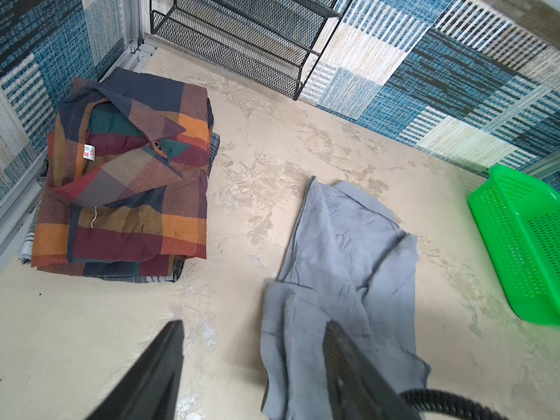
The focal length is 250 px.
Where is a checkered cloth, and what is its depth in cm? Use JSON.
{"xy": [121, 224], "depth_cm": 30.7}
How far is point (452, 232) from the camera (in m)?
0.614
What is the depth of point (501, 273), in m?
0.577
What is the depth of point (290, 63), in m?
0.599
